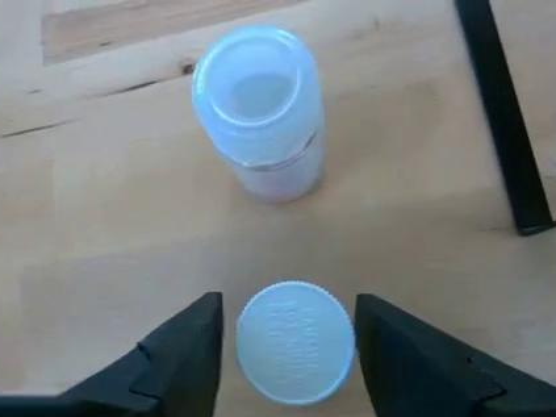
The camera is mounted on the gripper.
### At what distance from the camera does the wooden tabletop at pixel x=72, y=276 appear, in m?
0.176 metres

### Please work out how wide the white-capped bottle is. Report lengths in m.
0.026 metres

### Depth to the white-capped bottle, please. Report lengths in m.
0.094 metres

